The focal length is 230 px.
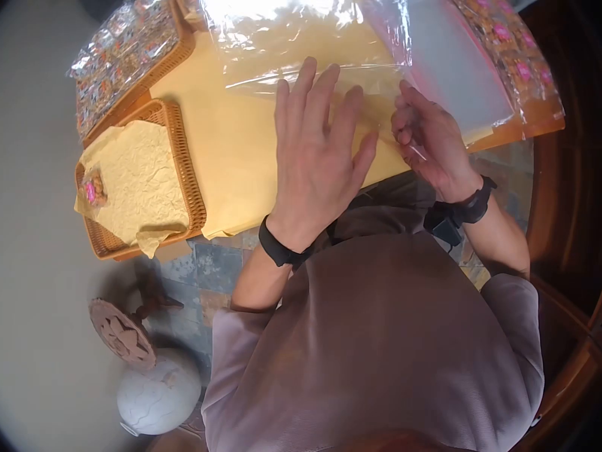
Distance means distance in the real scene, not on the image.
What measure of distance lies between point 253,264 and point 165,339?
1.73m

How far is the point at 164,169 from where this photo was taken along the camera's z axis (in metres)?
0.35

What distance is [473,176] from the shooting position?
0.20 m

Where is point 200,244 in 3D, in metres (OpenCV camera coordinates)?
(-0.556, 0.107, 1.205)

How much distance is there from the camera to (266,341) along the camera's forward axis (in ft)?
0.88

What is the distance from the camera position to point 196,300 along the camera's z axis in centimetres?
131.5

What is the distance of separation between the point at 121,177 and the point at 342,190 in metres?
0.44

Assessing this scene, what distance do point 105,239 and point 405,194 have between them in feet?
2.50

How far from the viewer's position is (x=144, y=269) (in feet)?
4.23

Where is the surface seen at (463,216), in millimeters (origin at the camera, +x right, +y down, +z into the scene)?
(205, -9, 238)

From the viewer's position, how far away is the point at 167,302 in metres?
1.35

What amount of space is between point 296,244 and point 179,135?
272 mm

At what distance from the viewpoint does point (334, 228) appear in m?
0.50

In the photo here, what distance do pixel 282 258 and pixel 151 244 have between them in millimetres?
248

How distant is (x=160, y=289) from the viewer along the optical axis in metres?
1.33

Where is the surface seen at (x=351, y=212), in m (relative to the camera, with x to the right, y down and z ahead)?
(0.117, -0.030, 0.528)

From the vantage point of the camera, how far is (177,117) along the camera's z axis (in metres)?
0.32
